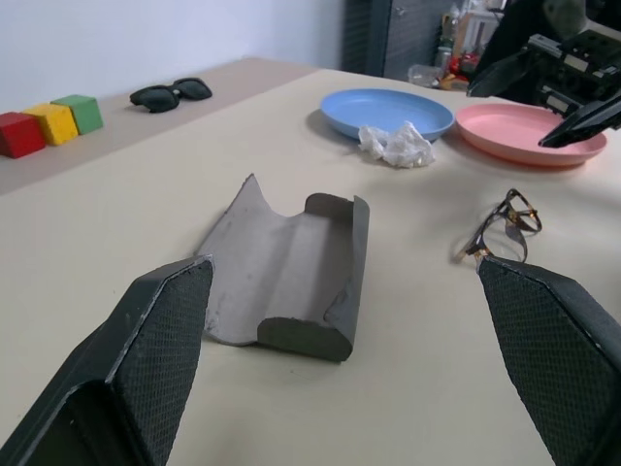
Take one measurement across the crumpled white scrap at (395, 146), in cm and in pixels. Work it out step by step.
Real size ≈ 8.1 cm
Edge pixels: (361, 150), (429, 143)
Size in pixels = √((429 - 361)² + (150 - 143)²) = 68 px
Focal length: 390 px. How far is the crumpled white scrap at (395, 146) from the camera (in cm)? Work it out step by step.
Depth = focal length · real size / size in pixels = 390 · 8.1 / 68 = 46.5 cm
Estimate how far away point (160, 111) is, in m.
0.59
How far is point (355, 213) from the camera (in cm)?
30.6
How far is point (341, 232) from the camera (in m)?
0.33
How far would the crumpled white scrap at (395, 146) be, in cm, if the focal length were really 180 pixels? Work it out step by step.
Depth = focal length · real size / size in pixels = 180 · 8.1 / 68 = 21.4 cm
